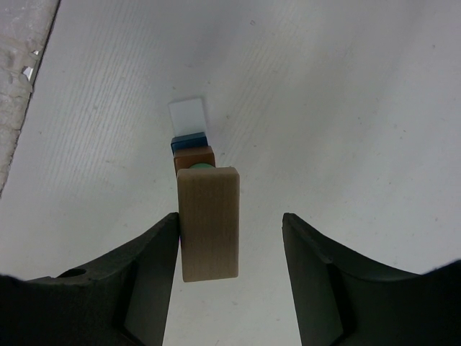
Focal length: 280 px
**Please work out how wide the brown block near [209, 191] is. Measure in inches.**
Approx. 1.1 in.

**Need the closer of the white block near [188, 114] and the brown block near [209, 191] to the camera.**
The brown block.

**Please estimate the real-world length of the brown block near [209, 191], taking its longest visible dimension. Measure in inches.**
Approx. 2.3 in.

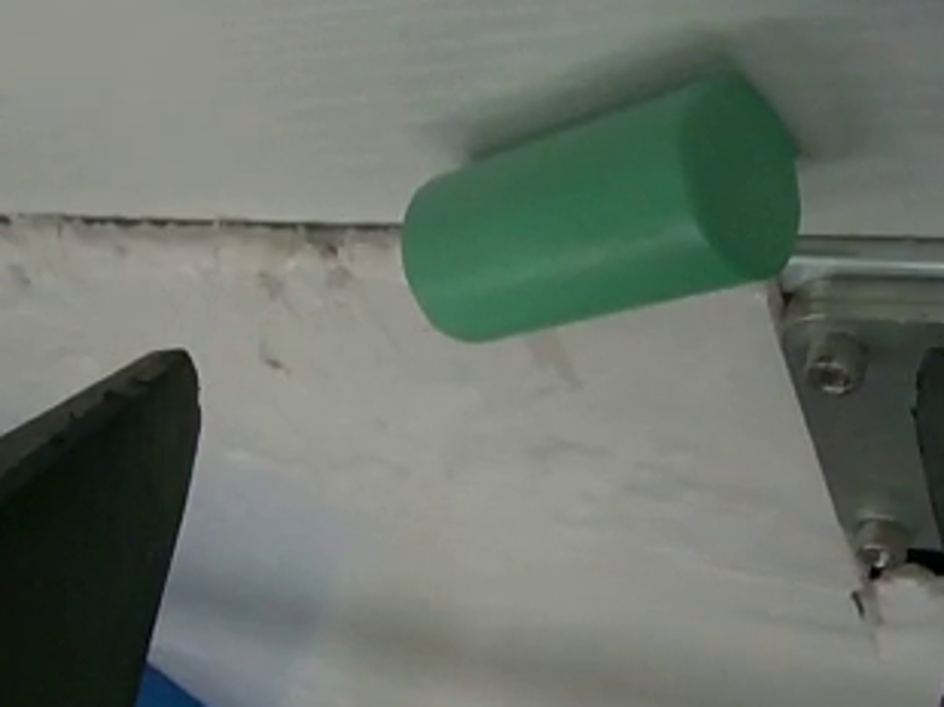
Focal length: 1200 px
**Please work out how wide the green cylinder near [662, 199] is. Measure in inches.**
Approx. 1.1 in.

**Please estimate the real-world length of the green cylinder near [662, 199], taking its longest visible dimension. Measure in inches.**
Approx. 2.5 in.

